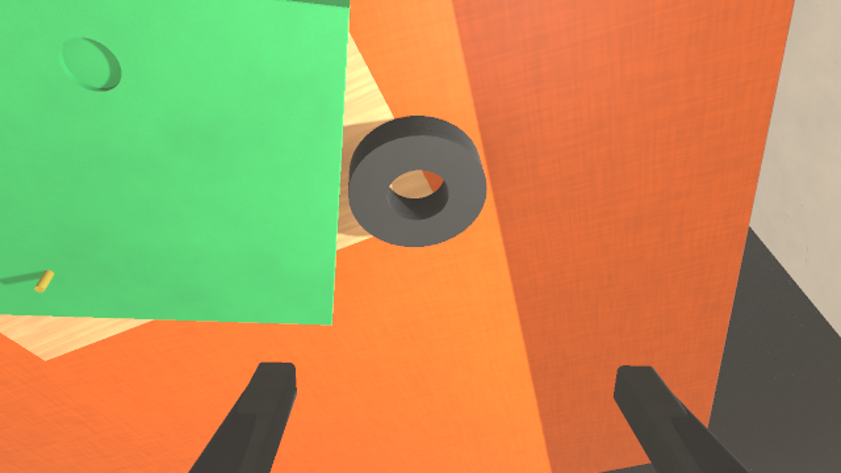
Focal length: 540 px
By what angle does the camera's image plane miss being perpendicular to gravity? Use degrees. Roughly 42 deg
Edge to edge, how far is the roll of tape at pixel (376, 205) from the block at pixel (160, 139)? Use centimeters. Roughly 0.4 centimetres
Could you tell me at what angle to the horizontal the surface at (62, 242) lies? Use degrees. Roughly 0 deg
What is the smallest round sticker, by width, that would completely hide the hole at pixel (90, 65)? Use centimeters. Roughly 2.2 centimetres
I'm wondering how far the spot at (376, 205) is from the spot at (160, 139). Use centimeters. Roughly 10.4 centimetres
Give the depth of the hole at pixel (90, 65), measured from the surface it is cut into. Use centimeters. Roughly 0.3 centimetres
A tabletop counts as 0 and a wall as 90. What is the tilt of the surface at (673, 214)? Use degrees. Roughly 0 deg
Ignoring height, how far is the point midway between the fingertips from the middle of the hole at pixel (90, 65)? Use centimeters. Roughly 12.8 centimetres
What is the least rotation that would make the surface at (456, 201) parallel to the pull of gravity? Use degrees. Roughly 89 deg
